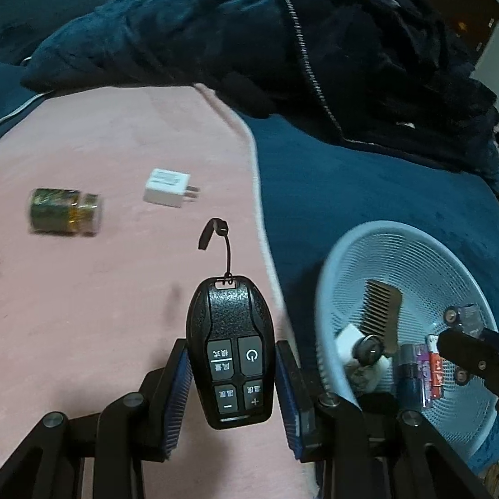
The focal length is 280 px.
[request] Can you tell how far the black remote fob is from the camera, in metres? Reply in plain English.
[reply] The depth of the black remote fob is 0.11 meters.
[request] teleop here, will the black remote fob fit between the pads at 0.02 meters open? (Y/N)
[reply] N
[request] Say the depth of the pink blanket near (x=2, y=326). Use metres. Reply in plain English.
[reply] The pink blanket appears at a camera distance of 0.19 meters.
